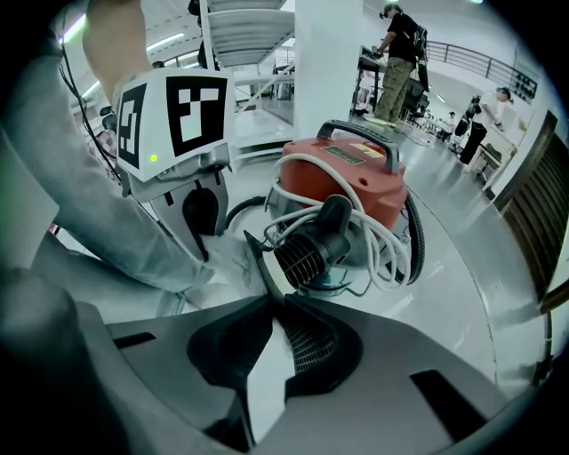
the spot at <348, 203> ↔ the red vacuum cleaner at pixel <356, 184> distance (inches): 1.3
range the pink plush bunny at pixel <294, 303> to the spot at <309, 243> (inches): Not visible.
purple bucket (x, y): Not found.
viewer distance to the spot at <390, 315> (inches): 14.8
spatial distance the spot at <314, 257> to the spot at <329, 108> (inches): 31.1
